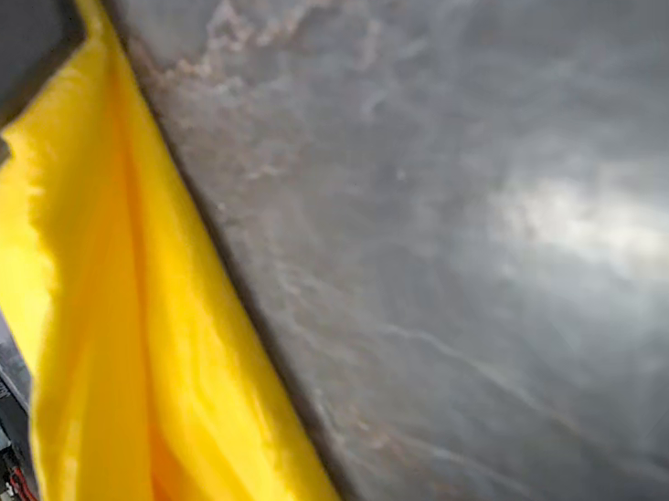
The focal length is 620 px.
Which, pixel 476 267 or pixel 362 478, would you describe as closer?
pixel 476 267

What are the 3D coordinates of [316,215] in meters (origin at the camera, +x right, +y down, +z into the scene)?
(-0.002, -0.004, 0.067)

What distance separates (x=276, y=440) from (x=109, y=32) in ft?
0.19

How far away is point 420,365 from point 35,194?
55 mm

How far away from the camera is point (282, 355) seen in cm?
8.3

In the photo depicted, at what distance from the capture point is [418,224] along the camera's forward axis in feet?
0.18

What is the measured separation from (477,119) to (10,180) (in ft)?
0.22

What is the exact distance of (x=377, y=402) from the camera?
70 millimetres

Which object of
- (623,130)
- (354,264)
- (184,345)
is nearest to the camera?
(623,130)

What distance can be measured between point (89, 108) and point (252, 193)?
2.7 centimetres

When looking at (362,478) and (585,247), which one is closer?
(585,247)

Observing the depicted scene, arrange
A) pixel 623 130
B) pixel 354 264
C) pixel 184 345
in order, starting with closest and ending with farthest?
pixel 623 130 < pixel 354 264 < pixel 184 345

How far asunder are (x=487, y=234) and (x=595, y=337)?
1.1 cm

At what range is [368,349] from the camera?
2.68 inches

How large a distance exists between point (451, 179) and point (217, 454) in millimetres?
57

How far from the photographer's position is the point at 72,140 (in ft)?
0.27

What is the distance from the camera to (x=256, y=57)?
0.07 m

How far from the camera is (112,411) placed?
0.09 meters

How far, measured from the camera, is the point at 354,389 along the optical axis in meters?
0.07

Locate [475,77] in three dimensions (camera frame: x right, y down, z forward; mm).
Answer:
(10, -12, 47)

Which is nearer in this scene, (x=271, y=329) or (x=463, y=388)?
(x=463, y=388)

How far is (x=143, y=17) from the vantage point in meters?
0.08

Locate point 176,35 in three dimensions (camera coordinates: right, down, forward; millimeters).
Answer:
(-19, -25, 74)
